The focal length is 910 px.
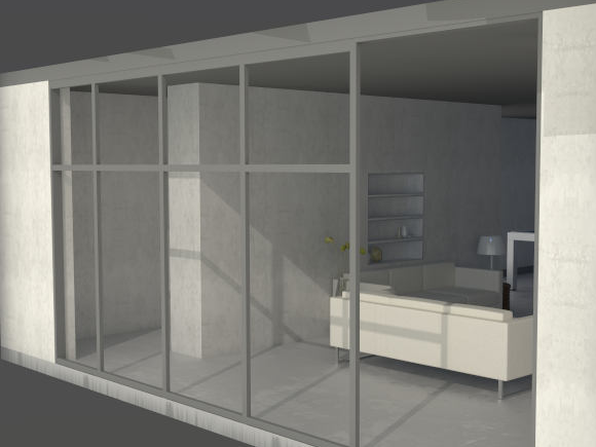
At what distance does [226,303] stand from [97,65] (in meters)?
2.49

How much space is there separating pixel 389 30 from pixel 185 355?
14.5 feet

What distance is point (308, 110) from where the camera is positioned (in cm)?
910

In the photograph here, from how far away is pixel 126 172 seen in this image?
379 inches

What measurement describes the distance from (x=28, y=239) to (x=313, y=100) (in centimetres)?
306

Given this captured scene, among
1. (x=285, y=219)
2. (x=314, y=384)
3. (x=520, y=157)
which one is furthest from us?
(x=520, y=157)

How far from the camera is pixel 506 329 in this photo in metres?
6.72

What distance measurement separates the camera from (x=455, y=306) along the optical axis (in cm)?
715

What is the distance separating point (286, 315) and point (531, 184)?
7.11 meters

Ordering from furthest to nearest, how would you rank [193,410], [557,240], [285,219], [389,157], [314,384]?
[389,157], [285,219], [314,384], [193,410], [557,240]

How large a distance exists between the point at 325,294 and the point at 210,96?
243cm

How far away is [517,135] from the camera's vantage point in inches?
567

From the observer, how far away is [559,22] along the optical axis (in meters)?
4.30

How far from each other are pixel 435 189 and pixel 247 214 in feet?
15.7

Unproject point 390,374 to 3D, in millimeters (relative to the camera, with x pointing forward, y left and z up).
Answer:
(7656, -785, -1275)

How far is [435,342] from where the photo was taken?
23.7ft

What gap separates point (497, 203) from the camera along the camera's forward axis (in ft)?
37.3

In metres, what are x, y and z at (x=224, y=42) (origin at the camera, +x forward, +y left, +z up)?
(6.18, 0.50, 1.22)

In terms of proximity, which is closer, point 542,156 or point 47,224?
point 542,156

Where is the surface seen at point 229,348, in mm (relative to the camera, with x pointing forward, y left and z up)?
(8560, 641, -1177)

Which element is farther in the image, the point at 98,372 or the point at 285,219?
the point at 285,219

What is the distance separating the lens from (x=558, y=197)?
4342mm

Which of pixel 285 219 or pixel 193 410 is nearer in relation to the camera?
pixel 193 410
